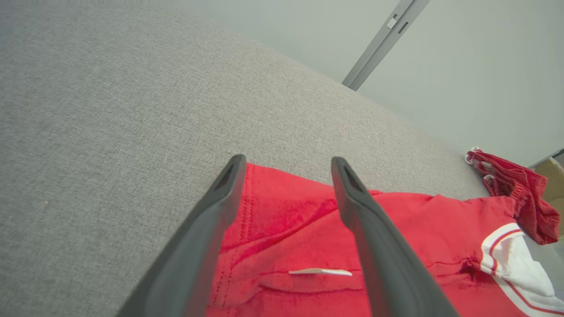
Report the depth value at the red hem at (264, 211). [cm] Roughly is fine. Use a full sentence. Seen from the camera, the red hem at (264, 211) lies at a depth of 16 cm.
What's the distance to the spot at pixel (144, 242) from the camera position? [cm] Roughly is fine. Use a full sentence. In this image, the depth of the spot at pixel (144, 242) is roughly 12 cm.
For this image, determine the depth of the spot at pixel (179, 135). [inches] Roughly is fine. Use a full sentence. The camera is separated from the spot at pixel (179, 135) by 7 in.
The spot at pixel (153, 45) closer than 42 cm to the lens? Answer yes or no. yes
